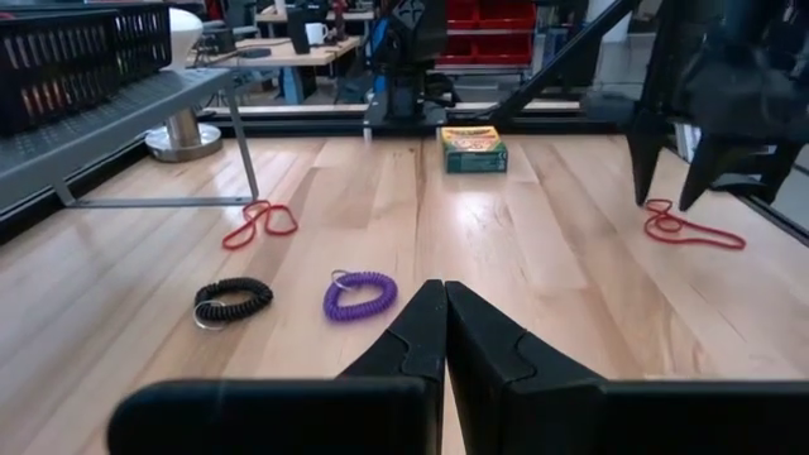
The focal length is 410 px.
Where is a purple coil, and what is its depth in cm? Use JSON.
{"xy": [360, 278], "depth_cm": 31.8}
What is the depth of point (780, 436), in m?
0.036
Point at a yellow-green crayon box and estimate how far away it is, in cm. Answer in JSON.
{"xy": [475, 153], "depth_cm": 48.3}
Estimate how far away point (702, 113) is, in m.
0.307
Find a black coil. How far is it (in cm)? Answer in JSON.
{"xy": [215, 314], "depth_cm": 28.1}
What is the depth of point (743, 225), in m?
0.376
